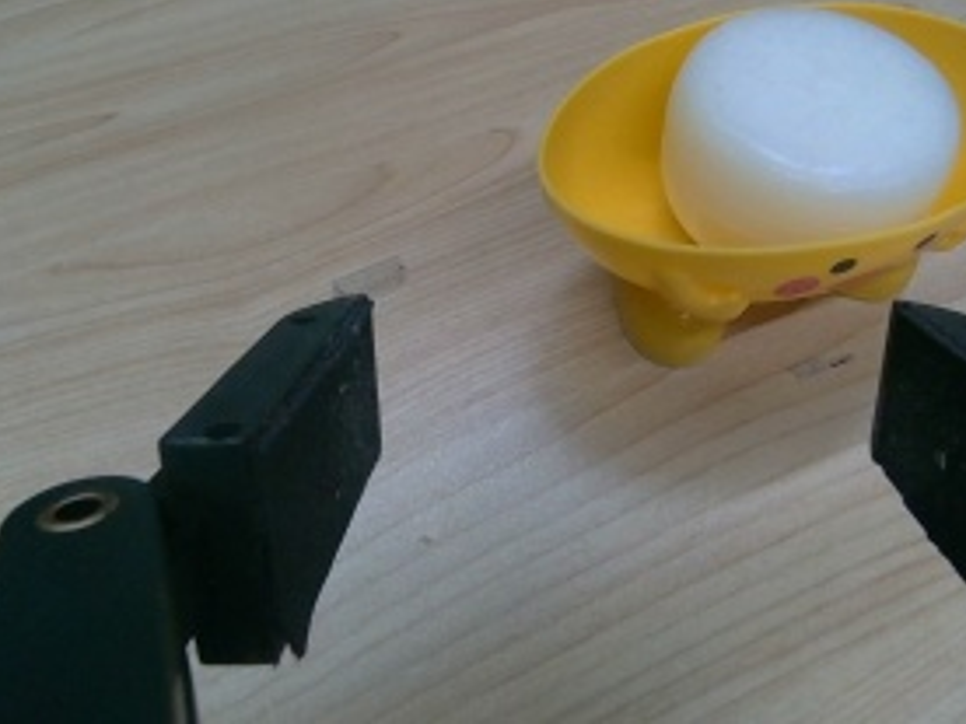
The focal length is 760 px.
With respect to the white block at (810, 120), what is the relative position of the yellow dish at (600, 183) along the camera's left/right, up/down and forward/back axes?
left by 4.3 centimeters, down by 0.9 centimeters, forward by 2.6 centimeters
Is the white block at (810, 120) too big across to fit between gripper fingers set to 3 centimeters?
yes
